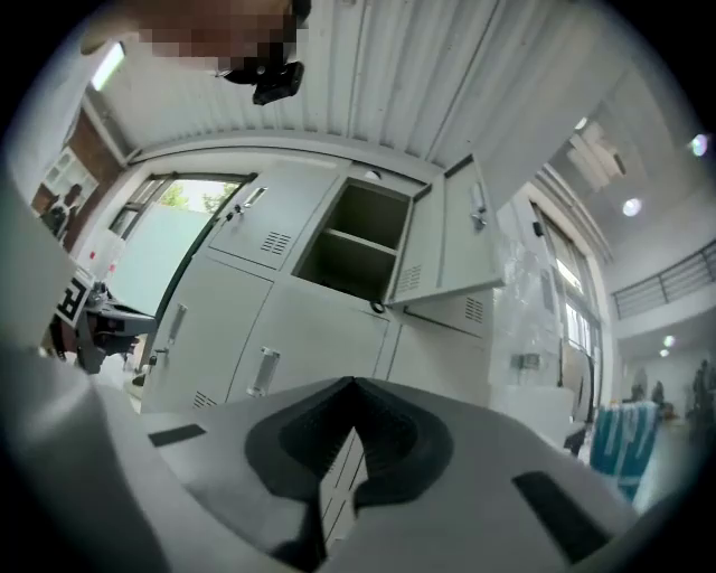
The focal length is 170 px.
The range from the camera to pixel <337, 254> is 59.2 centimeters.
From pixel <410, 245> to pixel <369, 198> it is 28.0 centimeters.
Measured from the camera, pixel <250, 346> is 32.6 centimeters away.
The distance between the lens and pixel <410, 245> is 44.9 centimeters.
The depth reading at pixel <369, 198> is 58.9 centimeters.
